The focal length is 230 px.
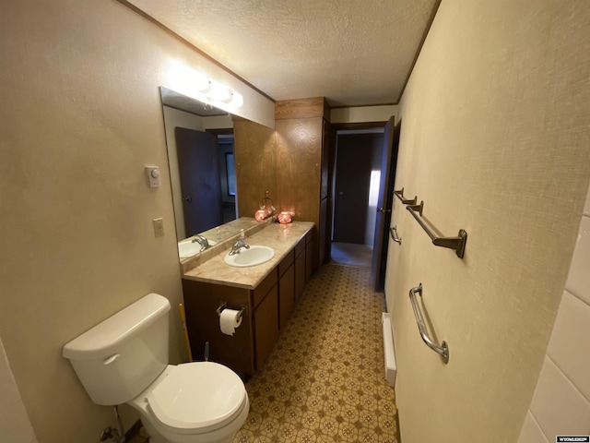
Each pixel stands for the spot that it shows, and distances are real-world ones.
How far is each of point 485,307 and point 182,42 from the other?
1.93 metres

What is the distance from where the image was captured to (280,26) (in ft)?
4.26

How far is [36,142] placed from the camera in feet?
2.72

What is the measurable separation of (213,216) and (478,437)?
1.96 meters

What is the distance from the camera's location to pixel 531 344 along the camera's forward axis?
39 centimetres

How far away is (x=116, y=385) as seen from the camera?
1.02 metres

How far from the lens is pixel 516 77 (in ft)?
1.54

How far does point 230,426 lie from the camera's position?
3.36ft

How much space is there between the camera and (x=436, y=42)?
110cm

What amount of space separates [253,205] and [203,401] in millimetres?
1959

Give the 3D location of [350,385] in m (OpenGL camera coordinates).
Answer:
(0.40, -1.16, -1.64)

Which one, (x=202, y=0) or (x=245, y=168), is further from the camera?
(x=245, y=168)

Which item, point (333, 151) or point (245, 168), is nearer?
point (245, 168)

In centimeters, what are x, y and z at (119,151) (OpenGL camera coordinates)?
(-83, 33, -110)

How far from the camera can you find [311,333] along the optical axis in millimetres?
2141

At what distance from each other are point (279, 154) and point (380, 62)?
144 cm

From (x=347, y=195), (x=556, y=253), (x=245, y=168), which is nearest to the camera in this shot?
(x=556, y=253)

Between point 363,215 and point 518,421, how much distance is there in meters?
4.08

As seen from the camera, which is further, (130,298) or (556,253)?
(130,298)

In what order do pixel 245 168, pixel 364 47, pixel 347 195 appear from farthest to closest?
pixel 347 195 → pixel 245 168 → pixel 364 47

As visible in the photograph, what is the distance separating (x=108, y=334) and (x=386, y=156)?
2610 mm

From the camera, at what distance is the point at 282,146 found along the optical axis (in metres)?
2.82

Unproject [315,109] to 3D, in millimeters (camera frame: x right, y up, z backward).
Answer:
(235, 1268, -2625)
